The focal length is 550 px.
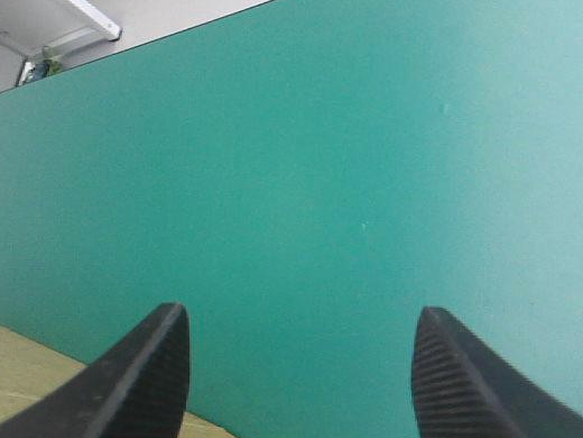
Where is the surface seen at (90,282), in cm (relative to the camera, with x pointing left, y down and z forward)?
(17.5, 5.5, 48.9)

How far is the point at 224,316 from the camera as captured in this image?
0.383 meters

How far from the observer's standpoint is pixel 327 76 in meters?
0.404

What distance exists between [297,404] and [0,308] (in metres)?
0.373

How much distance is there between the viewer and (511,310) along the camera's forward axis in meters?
0.277

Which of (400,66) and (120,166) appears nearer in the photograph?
(400,66)

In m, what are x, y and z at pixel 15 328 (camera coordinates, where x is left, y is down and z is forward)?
(0.260, 0.103, 0.532)

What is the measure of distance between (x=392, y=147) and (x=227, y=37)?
0.229 m

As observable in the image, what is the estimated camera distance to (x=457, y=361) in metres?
0.095

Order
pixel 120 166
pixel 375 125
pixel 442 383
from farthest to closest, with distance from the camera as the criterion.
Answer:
pixel 120 166
pixel 375 125
pixel 442 383

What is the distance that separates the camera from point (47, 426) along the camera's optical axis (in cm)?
7.4

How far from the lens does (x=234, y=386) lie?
357 mm

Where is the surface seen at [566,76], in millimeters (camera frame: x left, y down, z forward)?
(-149, -77, 299)

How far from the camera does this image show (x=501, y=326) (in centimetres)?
27.7

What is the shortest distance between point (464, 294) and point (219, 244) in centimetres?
18.8

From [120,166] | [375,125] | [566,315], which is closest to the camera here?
[566,315]

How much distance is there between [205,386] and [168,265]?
10.6cm

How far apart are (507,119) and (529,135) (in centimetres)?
1.6

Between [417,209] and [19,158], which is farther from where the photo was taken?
[19,158]

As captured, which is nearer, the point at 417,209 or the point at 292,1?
the point at 417,209

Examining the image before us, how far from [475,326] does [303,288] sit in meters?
0.110

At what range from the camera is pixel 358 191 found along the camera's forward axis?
35.3cm

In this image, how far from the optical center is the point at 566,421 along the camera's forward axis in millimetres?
78
